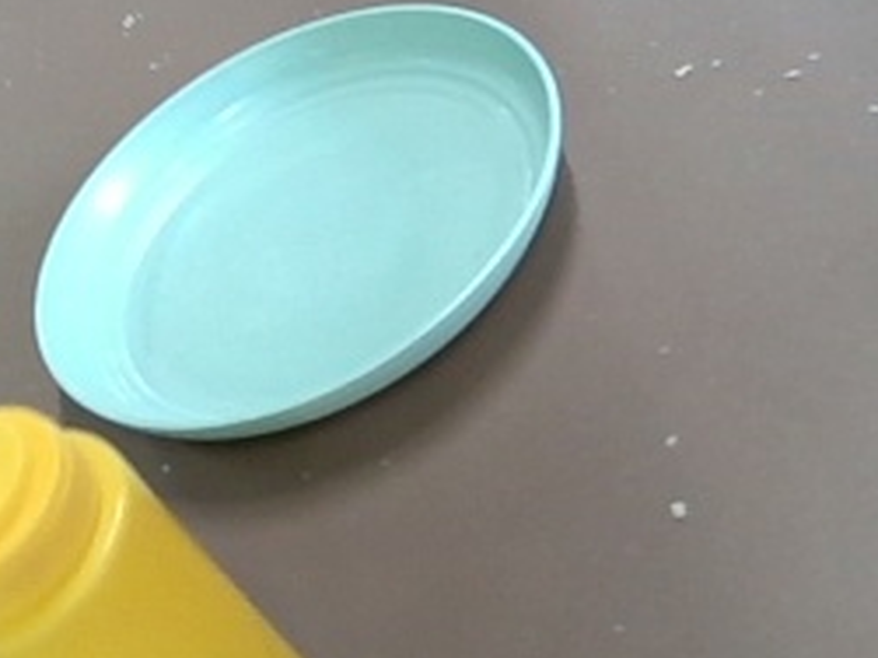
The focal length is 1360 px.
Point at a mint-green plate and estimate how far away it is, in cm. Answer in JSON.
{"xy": [323, 208], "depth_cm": 48.8}
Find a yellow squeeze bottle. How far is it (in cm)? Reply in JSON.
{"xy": [36, 561], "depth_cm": 22.5}
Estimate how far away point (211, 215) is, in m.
0.51
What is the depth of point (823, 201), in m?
0.40
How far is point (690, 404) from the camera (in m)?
0.37
